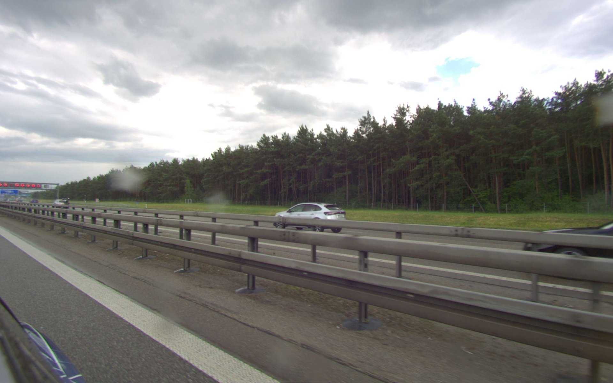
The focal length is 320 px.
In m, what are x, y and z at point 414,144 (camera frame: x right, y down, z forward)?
(15.94, -6.34, 44.85)

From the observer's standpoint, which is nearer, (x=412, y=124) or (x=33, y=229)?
(x=33, y=229)

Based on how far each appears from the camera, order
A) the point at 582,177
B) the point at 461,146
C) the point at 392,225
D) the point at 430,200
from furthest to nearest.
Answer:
1. the point at 430,200
2. the point at 461,146
3. the point at 582,177
4. the point at 392,225

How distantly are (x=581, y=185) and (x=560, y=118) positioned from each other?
31.5ft

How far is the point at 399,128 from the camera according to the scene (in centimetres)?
4963

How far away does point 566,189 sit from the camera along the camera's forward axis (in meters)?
40.3

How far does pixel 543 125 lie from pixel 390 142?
18.6 m

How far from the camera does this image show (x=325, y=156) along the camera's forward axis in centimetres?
5758

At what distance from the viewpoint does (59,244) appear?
10028 mm

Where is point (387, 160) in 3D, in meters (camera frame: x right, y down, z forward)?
(13.50, -4.53, 50.08)

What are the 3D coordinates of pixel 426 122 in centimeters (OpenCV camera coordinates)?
(1744, -925, 4466)

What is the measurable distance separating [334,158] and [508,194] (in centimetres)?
2505

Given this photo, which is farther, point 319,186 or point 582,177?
point 319,186

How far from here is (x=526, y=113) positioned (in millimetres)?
36446

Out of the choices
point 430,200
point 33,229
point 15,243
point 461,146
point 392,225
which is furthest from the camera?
point 430,200

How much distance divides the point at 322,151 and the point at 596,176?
41709 mm

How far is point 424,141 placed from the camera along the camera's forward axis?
45.6 metres

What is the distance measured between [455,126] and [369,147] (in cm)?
1280

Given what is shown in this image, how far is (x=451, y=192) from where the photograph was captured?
42000 millimetres

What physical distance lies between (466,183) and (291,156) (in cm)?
2950

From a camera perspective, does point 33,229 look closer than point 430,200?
Yes

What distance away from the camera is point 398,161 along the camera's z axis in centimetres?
5286

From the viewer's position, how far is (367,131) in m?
53.0
